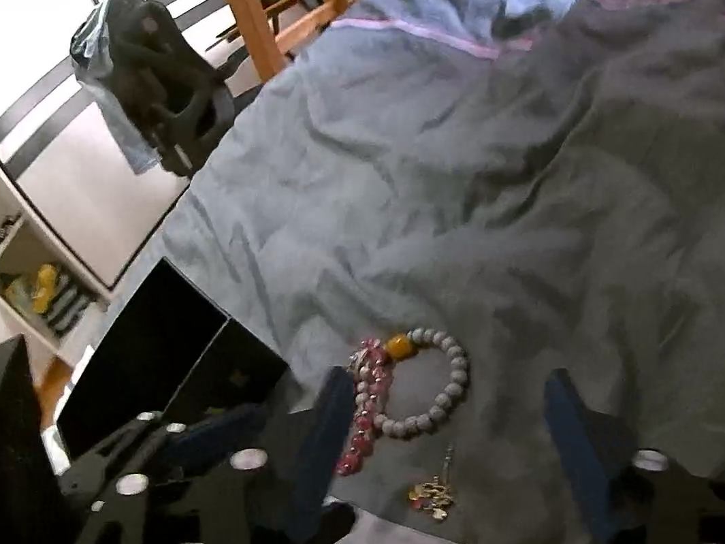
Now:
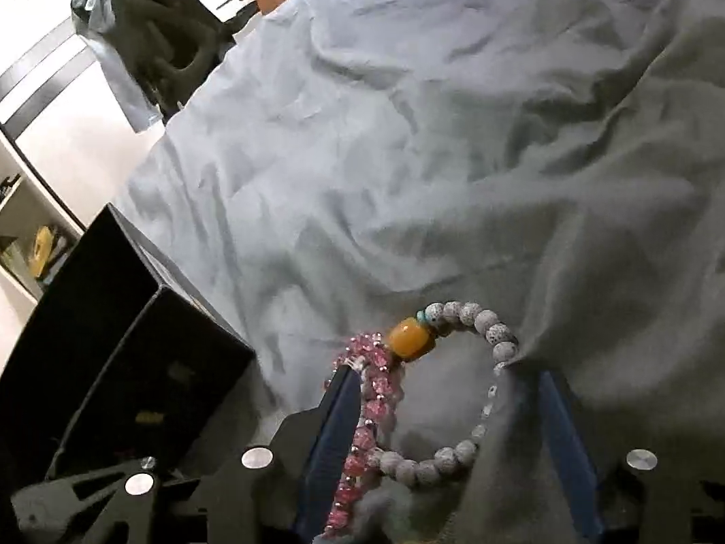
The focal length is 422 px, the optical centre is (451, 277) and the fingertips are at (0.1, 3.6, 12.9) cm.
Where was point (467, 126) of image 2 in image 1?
[433, 192]
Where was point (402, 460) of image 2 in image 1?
[395, 422]
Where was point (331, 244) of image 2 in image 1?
[341, 285]
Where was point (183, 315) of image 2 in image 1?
[241, 338]
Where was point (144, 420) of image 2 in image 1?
[211, 412]
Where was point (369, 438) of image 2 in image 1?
[373, 407]
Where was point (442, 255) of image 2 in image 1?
[415, 293]
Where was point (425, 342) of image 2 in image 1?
[410, 351]
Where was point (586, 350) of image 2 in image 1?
[513, 360]
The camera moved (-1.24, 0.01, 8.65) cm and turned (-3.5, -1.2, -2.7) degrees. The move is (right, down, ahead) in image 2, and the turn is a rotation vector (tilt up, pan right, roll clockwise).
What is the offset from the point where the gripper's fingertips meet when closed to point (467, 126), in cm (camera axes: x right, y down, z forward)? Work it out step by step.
In image 1: (433, 192)
Lens distortion: too large to triangulate
Estimated depth ≈ 22.1 cm
Right of the camera ≈ 0.9 cm
Down from the camera ≈ -8.3 cm
Offset = (right, down, depth) - fingertips = (0.9, -8.3, 22.1) - (0.1, 3.6, 12.9) = (0.8, -11.9, 9.2) cm
Between the fingers? no
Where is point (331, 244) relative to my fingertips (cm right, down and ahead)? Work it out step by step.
In image 1: (341, 285)
Lens distortion: small
Without the rotation = (341, 285) rotated by (3.5, 1.2, 2.7) degrees = (351, 254)
Disparity in x = 351 - 331 = 20 px
Pixels from centre = 351 - 451 = -100 px
Depth = (focal length × move right - pixels from centre × move ahead) / disparity = (422 × (-1.24) - (-100) × 8.65) / 20 = (-523.28 - (-865)) / 20 = 341.72 / 20 = 17.1 cm
Right of the camera ≈ -5.0 cm
Down from the camera ≈ -1.4 cm
Offset = (right, down, depth) - fingertips = (-5.0, -1.4, 17.1) - (0.1, 3.6, 12.9) = (-5.1, -5.0, 4.2) cm
Between the fingers? no
